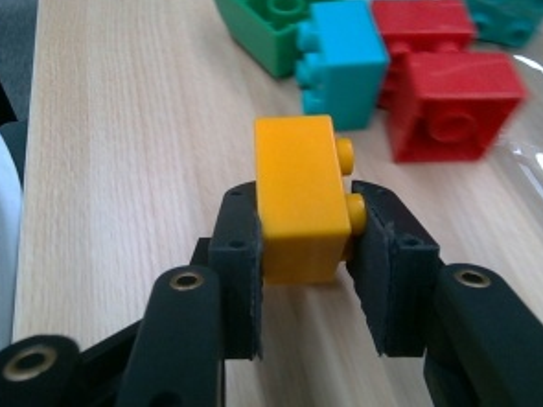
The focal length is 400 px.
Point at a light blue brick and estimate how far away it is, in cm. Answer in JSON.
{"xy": [339, 56], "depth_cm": 12.1}
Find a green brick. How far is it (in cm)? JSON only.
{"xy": [267, 11], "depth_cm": 15.3}
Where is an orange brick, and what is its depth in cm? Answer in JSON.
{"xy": [300, 194], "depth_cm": 8.5}
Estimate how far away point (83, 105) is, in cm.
15.5
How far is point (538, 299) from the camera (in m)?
0.114
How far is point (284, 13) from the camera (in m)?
0.144
